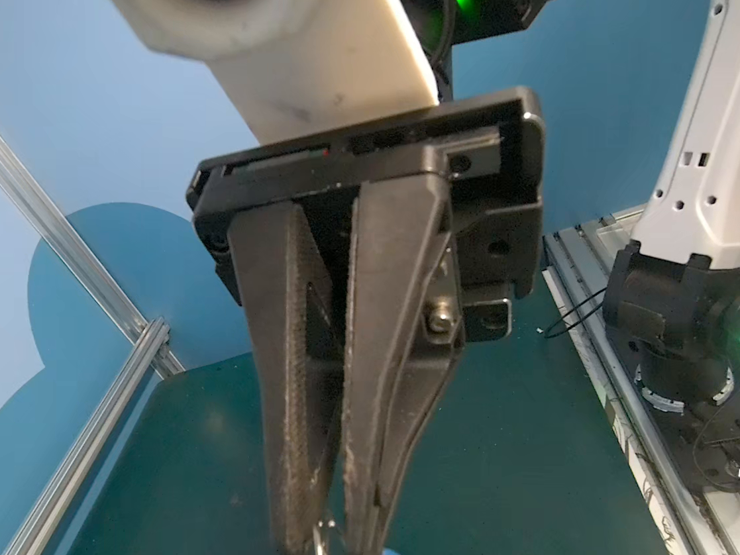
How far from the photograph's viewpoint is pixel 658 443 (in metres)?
0.403

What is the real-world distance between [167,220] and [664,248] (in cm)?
62.2

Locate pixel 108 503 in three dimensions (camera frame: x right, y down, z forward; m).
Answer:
(-0.388, 0.311, 0.591)

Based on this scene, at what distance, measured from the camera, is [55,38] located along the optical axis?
1.851ft

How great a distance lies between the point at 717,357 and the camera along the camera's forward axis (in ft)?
1.223

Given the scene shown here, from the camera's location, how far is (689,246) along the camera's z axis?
0.353 m

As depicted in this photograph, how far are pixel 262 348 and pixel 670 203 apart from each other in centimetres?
36.1

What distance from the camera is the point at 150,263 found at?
2.326ft

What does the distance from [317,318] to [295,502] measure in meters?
0.044

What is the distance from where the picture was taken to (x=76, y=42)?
1.859ft

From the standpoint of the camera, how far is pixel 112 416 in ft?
2.060

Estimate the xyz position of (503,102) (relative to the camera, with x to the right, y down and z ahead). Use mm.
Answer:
(32, -39, 120)

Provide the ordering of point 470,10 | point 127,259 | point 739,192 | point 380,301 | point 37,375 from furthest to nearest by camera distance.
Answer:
point 127,259
point 37,375
point 739,192
point 470,10
point 380,301

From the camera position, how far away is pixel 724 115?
33.7 cm

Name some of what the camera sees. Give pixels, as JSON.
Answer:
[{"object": "keyring", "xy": [320, 546]}]

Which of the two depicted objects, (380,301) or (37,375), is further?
(37,375)

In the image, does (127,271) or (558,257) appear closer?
(558,257)

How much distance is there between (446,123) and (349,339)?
61mm
